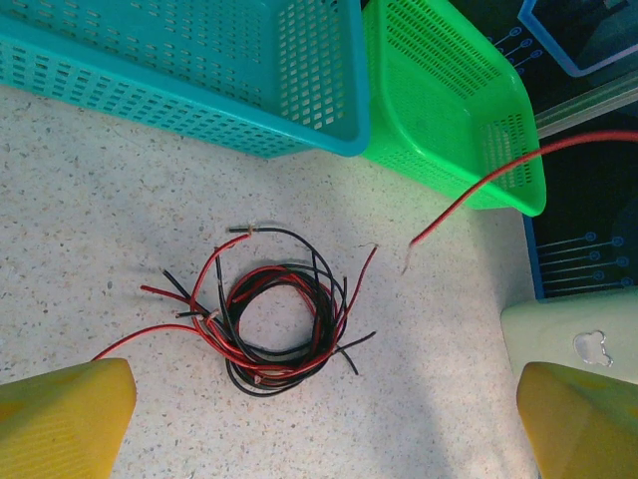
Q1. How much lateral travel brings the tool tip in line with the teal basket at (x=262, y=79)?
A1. 3 in to the left

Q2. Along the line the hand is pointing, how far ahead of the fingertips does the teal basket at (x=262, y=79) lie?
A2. 15 in

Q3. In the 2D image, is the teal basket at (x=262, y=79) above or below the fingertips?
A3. above

